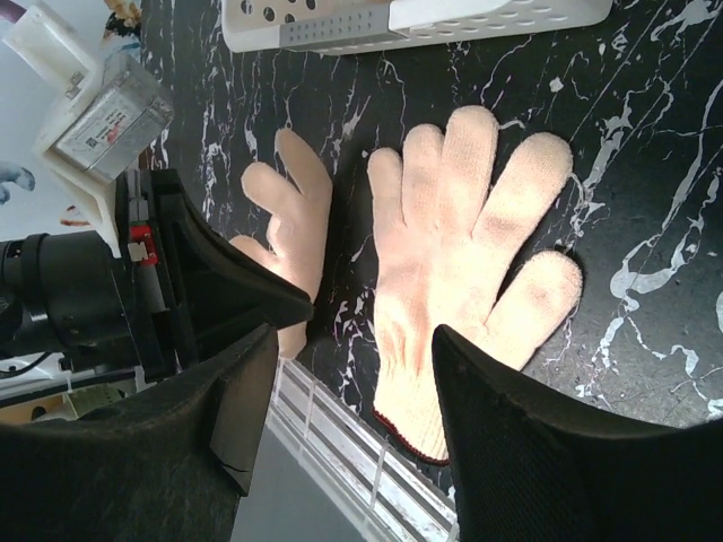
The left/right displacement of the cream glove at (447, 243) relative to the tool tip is 5cm to the right.
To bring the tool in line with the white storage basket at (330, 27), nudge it left.
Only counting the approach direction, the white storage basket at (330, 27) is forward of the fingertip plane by 14cm.
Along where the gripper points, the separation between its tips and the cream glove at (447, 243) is 10cm.
